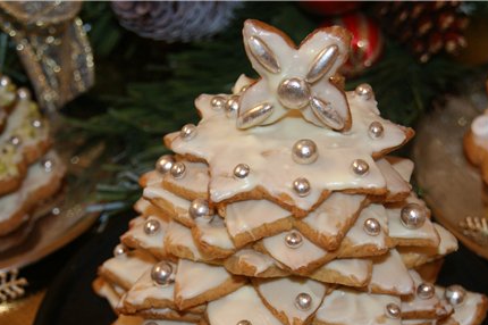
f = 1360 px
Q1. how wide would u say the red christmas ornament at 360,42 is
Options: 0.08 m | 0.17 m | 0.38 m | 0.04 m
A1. 0.04 m

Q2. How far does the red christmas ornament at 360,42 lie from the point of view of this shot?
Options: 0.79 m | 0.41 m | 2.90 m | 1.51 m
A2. 0.79 m

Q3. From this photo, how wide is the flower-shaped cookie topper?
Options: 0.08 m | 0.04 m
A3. 0.04 m

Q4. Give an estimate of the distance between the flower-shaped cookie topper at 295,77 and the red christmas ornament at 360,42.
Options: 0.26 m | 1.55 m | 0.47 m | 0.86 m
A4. 0.26 m

